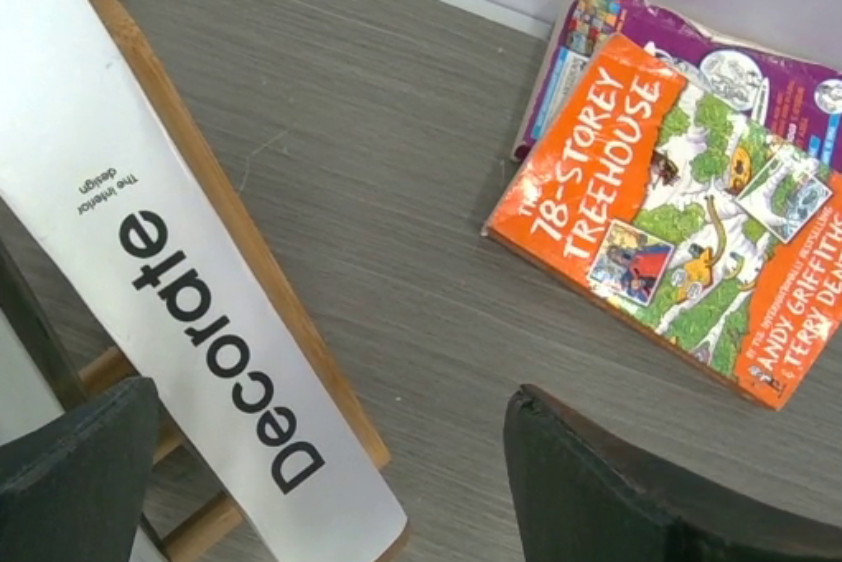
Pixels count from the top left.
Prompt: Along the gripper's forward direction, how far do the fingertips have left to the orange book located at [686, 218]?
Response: 21.5 cm.

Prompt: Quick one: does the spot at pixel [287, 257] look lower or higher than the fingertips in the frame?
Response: Higher.

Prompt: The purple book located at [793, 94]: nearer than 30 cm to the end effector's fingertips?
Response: No.

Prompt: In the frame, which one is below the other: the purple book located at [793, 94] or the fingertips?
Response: The fingertips.

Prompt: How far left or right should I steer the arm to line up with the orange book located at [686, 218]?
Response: 20.0 cm to the right.

